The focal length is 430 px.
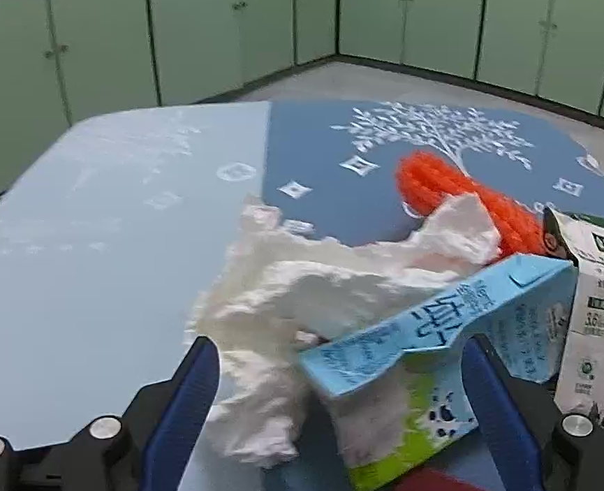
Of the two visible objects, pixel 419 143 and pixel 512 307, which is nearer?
pixel 512 307

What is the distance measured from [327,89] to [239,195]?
1918mm

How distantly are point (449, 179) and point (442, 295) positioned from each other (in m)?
0.107

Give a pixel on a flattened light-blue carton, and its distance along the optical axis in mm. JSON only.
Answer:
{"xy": [410, 347], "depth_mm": 145}

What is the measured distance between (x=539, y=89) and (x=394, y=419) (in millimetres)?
2294

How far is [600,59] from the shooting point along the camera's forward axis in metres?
1.575

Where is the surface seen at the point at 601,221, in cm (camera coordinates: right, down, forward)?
(16.5, -1.2, 19.4)

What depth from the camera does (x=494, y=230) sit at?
0.182 m

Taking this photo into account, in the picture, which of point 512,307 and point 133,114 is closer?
point 512,307

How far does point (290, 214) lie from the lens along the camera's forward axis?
30.2 cm

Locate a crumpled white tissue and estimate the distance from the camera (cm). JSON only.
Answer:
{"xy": [285, 305], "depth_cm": 15.1}

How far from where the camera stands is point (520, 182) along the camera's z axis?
33.0 cm

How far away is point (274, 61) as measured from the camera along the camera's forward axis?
213.3 centimetres

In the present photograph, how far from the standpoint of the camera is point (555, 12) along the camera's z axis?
1605mm

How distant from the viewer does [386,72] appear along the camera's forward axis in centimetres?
234.5

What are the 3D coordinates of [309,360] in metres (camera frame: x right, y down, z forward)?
(0.002, 0.040, 0.146)

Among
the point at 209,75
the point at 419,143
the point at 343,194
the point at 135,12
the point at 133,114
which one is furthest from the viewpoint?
the point at 209,75

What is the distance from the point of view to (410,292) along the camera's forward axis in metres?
0.156

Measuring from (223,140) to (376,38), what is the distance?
2296 mm
